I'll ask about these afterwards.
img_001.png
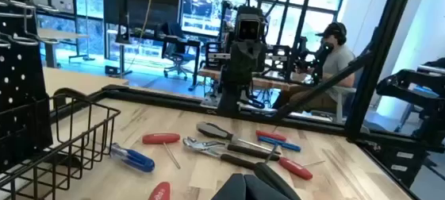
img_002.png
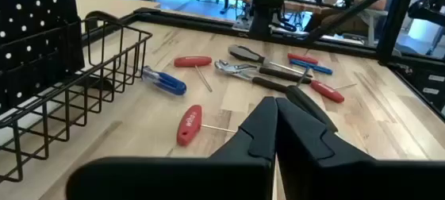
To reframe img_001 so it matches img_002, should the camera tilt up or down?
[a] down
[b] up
a
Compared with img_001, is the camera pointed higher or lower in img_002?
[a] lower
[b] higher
a
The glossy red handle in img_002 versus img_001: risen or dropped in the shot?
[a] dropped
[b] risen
b
